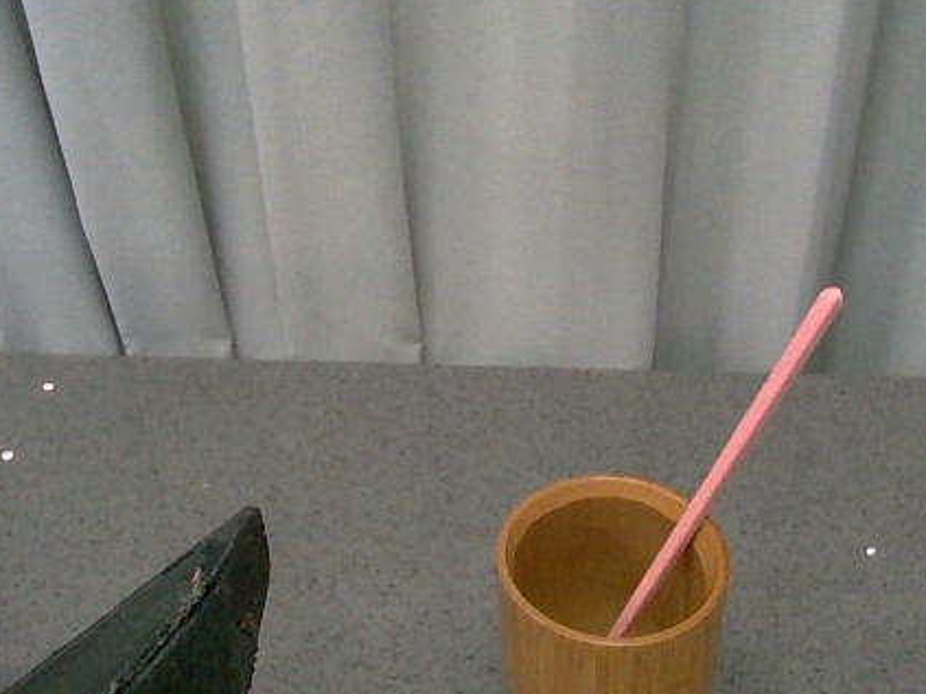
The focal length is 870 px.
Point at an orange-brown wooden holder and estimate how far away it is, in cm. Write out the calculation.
Location: (609, 688)
Opposite edges: (504, 662), (712, 662)
Size in the image = 712 - 504 = 208 px
Actual size ~ 7.2 cm
Distance from the camera = focal length * actual size / size in the image = 870 * 7.2 / 208 = 30.1 cm
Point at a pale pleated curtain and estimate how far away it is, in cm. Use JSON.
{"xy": [495, 60], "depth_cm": 53.9}
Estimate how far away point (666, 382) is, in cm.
62.3
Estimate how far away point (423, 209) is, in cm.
60.5
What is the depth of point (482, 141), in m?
0.570
